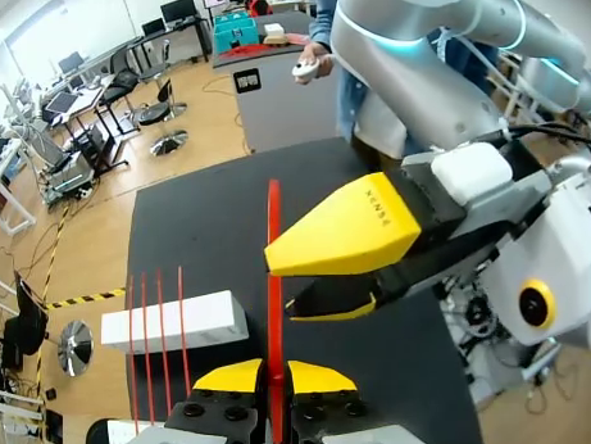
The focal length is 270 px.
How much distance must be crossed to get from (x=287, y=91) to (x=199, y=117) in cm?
130.9

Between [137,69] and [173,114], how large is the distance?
7.206 feet

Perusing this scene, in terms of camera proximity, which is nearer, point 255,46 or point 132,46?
point 255,46

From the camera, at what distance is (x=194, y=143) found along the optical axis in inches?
89.33

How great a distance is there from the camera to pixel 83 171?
76.25 inches

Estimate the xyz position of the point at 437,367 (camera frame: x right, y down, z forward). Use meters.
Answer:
(0.285, 0.276, 0.423)

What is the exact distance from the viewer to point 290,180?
2.421 feet

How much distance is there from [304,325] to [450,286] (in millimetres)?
948

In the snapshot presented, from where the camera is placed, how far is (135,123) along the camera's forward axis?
8.520 ft

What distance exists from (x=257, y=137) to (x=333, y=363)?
172.2 cm

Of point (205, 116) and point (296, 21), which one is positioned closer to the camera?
point (296, 21)

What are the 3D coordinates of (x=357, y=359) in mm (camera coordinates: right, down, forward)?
(119, 255, 454)

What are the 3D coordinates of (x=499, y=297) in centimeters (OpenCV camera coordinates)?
(12.6, 4.2, 12.7)

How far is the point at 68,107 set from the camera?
5.046ft

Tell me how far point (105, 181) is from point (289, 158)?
2.197m

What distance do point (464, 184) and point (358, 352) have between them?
45.9cm

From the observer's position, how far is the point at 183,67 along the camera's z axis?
3.697m

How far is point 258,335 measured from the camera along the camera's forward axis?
49.3cm

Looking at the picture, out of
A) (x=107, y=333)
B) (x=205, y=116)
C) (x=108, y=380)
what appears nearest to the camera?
(x=107, y=333)

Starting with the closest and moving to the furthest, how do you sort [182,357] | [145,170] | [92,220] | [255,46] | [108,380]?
[182,357] < [108,380] < [255,46] < [92,220] < [145,170]

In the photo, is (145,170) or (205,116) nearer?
(145,170)

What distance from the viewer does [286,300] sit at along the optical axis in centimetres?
53.2

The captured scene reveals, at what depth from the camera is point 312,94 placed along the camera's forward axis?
5.573ft
